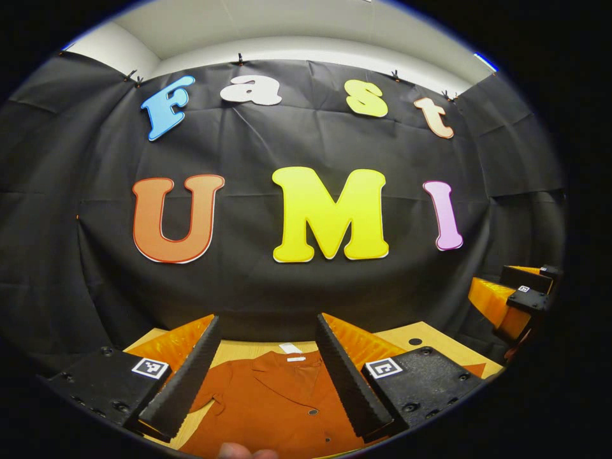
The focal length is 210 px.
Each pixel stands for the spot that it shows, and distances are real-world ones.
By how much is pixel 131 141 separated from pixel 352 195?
820 mm

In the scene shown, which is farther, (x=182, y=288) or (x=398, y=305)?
(x=398, y=305)

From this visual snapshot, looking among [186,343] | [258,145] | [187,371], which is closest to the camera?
[187,371]

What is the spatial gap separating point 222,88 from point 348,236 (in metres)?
0.769

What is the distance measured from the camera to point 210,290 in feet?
1.717

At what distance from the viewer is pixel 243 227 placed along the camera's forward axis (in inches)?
21.64

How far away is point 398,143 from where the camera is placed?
630 millimetres

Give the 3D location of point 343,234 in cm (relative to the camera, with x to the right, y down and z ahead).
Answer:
(10.8, 1.5, 58.1)

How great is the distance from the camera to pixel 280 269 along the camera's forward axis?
1.814 ft

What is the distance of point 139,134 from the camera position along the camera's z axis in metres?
0.491

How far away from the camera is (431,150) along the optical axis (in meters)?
0.643

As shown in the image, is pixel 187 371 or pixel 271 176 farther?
pixel 271 176

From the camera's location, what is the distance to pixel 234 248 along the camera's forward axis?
1.773ft

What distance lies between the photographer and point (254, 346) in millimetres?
552

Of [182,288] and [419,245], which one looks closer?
[182,288]

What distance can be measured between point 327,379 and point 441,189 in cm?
78.8

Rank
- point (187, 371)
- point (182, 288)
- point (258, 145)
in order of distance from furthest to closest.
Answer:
point (258, 145) > point (182, 288) > point (187, 371)

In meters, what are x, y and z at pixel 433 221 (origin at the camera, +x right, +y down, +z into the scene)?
(0.457, -0.034, 0.625)

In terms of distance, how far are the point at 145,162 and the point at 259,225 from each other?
485 millimetres

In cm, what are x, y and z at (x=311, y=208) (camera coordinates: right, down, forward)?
(1.6, -6.8, 57.3)

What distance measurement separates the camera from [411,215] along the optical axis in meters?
0.613

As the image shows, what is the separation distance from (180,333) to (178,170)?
24.20 inches

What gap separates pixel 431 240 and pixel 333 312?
432mm
